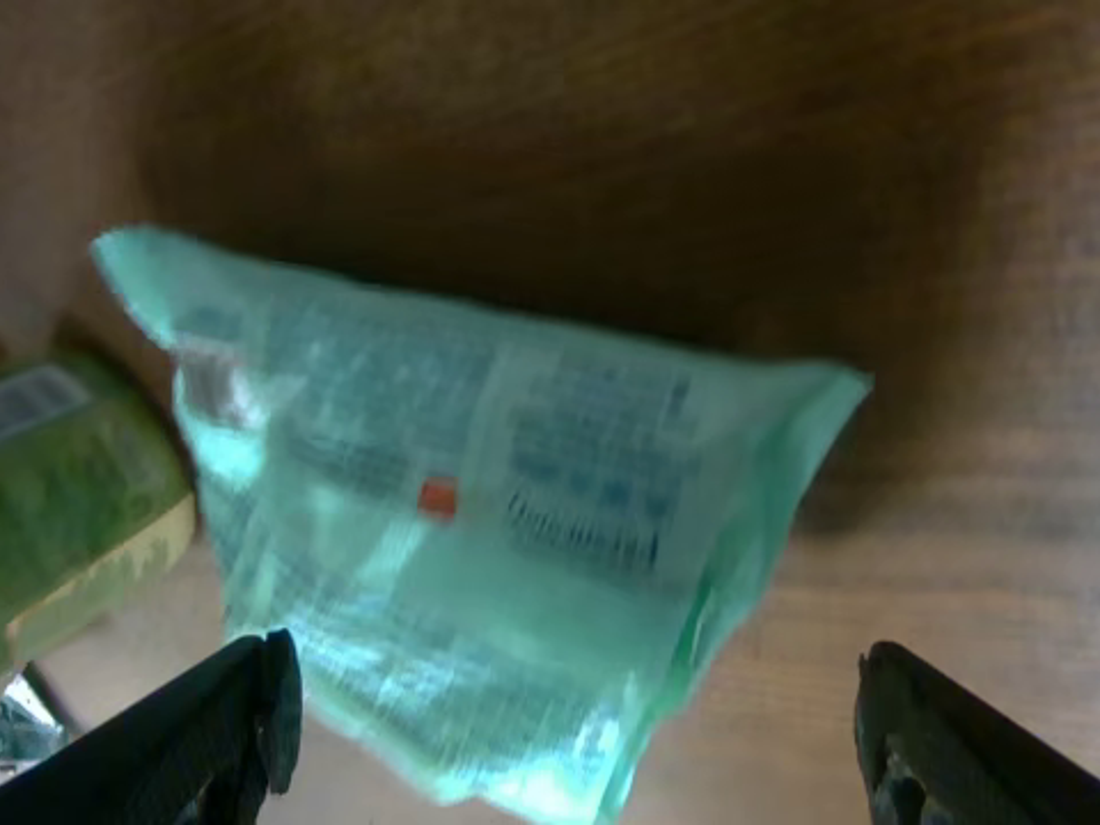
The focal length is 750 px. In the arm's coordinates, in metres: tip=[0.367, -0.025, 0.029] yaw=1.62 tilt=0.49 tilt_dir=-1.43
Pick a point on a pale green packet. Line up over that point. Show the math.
Pale green packet: at (505, 484)
Going straight down, the gripper lands at: (555, 682)
Gap right in the picture ≈ -0.011 m
Gap up in the picture ≈ 0.023 m
Picture right, in the arm's axes = (cos(yaw), sin(yaw)) = (cos(1.62), sin(1.62)) = (-0.049, 0.999)
Picture up, in the arm's axes = (-sin(yaw), cos(yaw)) = (-0.999, -0.049)
Move = gap right × picture right + gap up × picture up = -0.011 × (-0.049, 0.999) + 0.023 × (-0.999, -0.049) = (-0.022, -0.012) m
Goal = tip + move = (0.367, -0.025) + (-0.022, -0.012) = (0.345, -0.037) m
Length of the move = √((-0.022)² + (-0.012)²) = 0.025 m
Lined up to begin with (within 0.02 m)? 0.025 ≥ 0.02, so no
